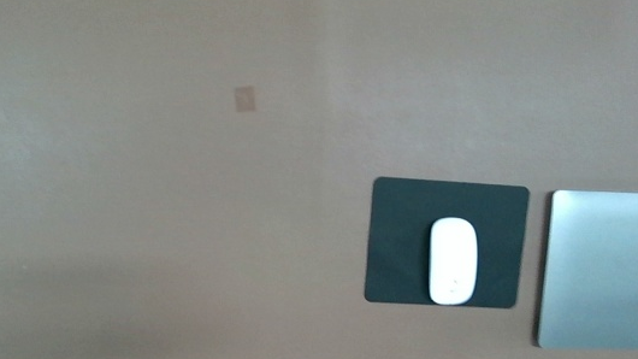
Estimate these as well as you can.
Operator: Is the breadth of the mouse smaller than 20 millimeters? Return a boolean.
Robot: false
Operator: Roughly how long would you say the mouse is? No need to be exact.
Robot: 112 millimeters
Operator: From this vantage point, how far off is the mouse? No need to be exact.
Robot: 589 millimeters
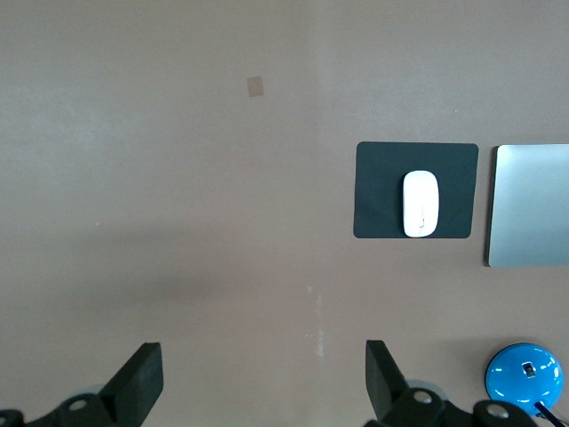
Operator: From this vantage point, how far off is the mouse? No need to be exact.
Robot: 565 millimeters
